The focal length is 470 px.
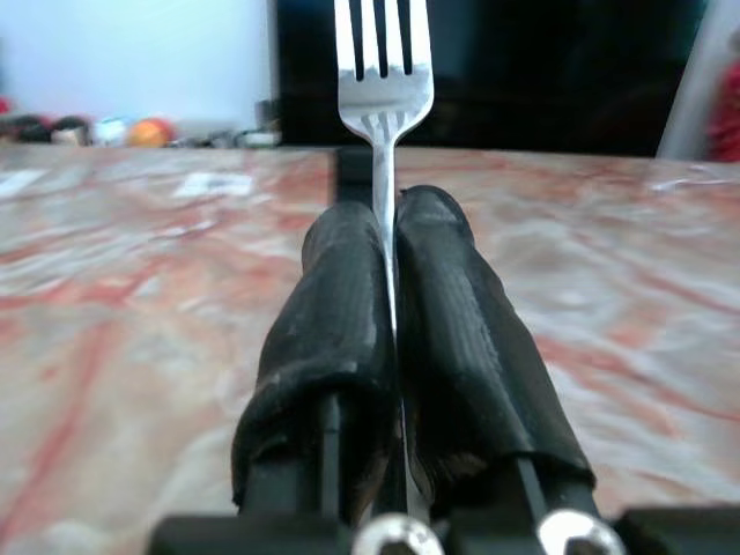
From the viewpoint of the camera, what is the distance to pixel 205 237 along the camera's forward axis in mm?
410

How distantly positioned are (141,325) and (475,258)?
27.1 centimetres

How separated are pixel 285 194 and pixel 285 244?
0.13m

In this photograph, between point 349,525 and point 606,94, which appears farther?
point 606,94

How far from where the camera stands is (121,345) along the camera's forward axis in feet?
0.90

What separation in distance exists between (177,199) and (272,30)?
563mm

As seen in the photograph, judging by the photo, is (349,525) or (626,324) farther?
(626,324)

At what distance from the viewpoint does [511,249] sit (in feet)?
1.31

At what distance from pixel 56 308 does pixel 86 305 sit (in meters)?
0.02

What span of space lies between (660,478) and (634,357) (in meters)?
0.09

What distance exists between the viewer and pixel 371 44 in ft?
0.37

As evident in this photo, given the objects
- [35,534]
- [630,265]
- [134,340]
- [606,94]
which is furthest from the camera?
[606,94]

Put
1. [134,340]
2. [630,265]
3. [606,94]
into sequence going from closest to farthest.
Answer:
[134,340], [630,265], [606,94]

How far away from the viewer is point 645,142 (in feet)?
2.96

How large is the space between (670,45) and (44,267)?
3.409 feet

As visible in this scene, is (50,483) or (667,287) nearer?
(50,483)

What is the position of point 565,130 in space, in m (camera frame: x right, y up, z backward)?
(0.392, 0.290, -0.894)

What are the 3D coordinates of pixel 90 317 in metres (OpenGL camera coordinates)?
(-0.182, -0.027, -0.296)

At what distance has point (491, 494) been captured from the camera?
6.6 cm

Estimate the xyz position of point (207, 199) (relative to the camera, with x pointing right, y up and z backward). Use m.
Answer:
(-0.177, 0.084, -0.499)

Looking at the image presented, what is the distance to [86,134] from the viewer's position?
3.299 ft

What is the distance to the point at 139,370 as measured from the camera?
0.835 feet

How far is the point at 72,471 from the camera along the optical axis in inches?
7.71
